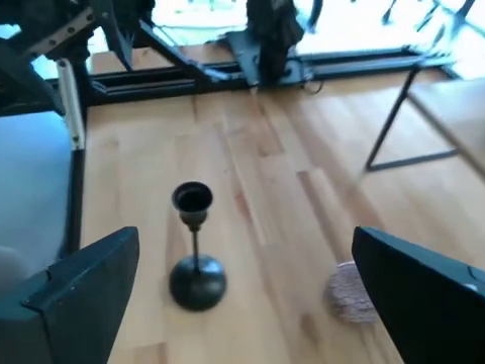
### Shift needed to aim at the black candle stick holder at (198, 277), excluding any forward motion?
The alignment correction needed for the black candle stick holder in the gripper frame is 0.037 metres left and 0.179 metres down.

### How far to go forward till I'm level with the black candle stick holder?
For the fingertips to be even with the black candle stick holder, the arm must advance 0.215 metres.

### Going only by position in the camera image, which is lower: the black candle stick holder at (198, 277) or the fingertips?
In the camera image, the black candle stick holder at (198, 277) appears lower than the fingertips.

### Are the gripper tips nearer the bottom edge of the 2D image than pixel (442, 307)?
No.

